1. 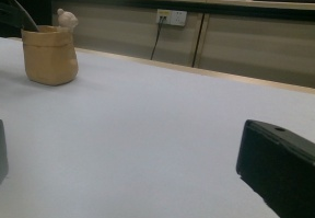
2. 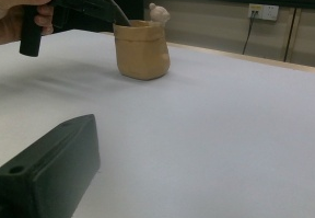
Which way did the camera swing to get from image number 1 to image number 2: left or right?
Left
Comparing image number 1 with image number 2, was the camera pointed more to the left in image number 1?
No
